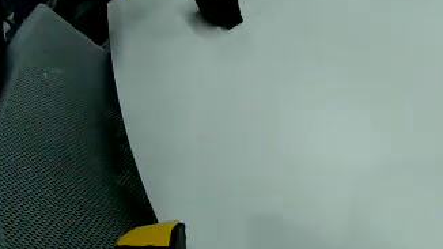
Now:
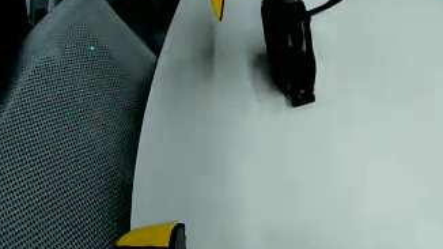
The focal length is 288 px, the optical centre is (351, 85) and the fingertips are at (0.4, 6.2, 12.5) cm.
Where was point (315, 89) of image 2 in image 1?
[241, 16]
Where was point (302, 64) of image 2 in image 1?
[228, 1]
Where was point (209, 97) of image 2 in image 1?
[162, 48]
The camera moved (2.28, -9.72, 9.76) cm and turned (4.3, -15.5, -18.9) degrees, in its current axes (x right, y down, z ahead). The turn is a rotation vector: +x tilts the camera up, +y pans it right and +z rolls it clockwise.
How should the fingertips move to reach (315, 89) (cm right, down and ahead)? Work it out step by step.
Same point in image 1: (241, 16)
Lens distortion: too large to triangulate
Depth by eye ≈ 29.5 cm
Right of the camera = (x − centre x) × depth ÷ focal length = (315 − 351) × 29.5 ÷ 288 = -3.7 cm
Down from the camera = (y − centre y) × depth ÷ focal length = (89 − 85) × 29.5 ÷ 288 = 0.4 cm
From the fingertips = (right, down, depth) − fingertips = (-3.7, 0.4, 29.5) − (0.4, 6.2, 12.5) = (-4.1, -5.8, 17.0) cm
Between the fingers? no
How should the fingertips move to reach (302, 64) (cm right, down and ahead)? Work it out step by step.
Same point in image 1: (228, 1)
Lens distortion: too large to triangulate
Depth by eye ≈ 28.1 cm
Right of the camera = (x − centre x) × depth ÷ focal length = (302 − 351) × 28.1 ÷ 288 = -4.8 cm
Down from the camera = (y − centre y) × depth ÷ focal length = (64 − 85) × 28.1 ÷ 288 = -2.0 cm
From the fingertips = (right, down, depth) − fingertips = (-4.8, -2.0, 28.1) − (0.4, 6.2, 12.5) = (-5.2, -8.2, 15.6) cm
Between the fingers? no
